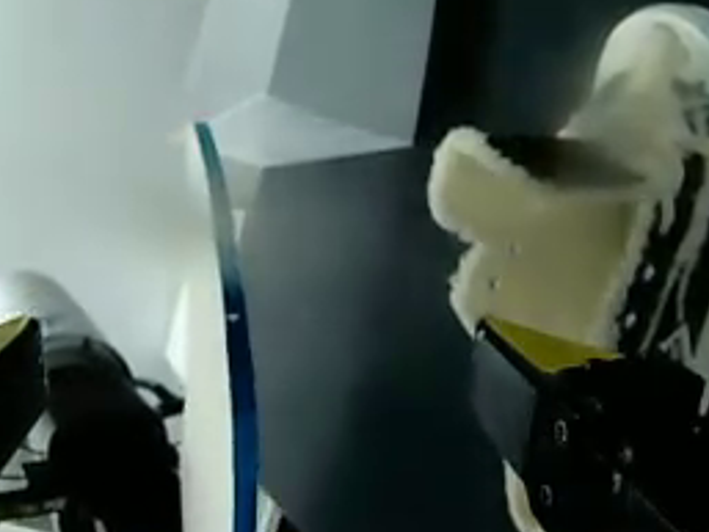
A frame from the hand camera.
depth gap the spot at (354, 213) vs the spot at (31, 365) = 46 centimetres
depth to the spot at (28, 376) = 10 centimetres
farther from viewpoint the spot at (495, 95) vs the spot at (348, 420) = the spot at (348, 420)
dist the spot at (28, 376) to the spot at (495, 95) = 38 centimetres
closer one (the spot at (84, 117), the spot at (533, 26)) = the spot at (533, 26)
